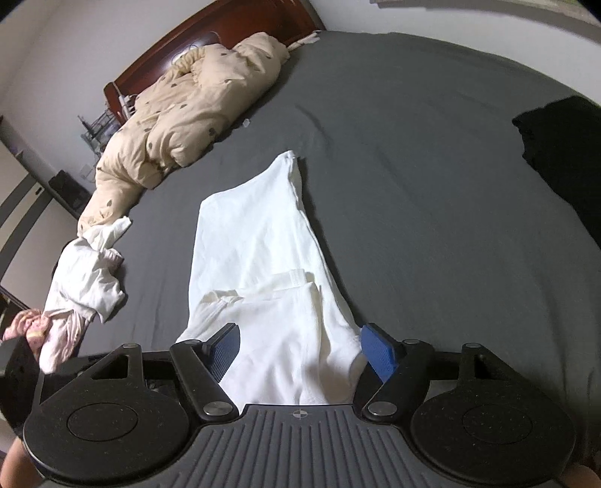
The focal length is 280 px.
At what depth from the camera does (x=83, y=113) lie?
4.872ft

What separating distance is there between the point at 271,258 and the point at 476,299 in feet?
0.694

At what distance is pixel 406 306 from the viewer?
0.209m

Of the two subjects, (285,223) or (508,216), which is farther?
(285,223)

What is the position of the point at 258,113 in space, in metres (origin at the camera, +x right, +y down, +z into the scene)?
(-0.118, -0.403, 0.695)

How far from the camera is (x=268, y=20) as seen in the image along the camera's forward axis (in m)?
1.264

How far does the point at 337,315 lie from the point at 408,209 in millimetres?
130

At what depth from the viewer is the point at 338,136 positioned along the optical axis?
0.409 metres

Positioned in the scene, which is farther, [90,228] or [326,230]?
[90,228]

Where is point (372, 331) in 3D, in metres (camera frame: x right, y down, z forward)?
(0.032, 0.032, 0.120)

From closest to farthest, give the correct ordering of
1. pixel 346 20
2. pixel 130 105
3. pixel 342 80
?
pixel 342 80, pixel 346 20, pixel 130 105

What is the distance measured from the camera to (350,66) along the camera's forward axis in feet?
1.977

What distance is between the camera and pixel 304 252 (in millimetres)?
286

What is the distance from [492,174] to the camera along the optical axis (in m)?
0.230

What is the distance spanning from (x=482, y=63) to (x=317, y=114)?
0.344 meters

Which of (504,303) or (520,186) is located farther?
(520,186)

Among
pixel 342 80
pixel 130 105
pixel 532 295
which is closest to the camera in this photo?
pixel 532 295

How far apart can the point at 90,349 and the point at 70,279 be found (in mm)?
161

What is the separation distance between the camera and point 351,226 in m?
0.288

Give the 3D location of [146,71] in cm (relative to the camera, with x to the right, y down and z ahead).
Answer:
(-104.9, -127.5, 137.7)

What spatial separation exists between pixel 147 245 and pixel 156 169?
361mm

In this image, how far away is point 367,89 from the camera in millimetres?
470

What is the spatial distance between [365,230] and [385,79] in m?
0.391
